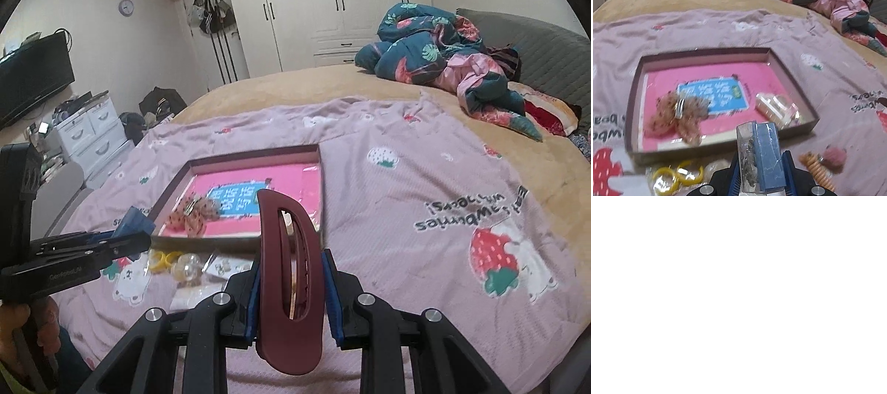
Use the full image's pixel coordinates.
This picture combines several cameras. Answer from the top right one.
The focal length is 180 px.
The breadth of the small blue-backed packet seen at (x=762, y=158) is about 2.5 cm.
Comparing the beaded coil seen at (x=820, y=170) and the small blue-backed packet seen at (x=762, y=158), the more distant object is the beaded coil.
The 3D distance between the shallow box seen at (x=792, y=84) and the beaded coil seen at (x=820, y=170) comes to 18.1 cm.
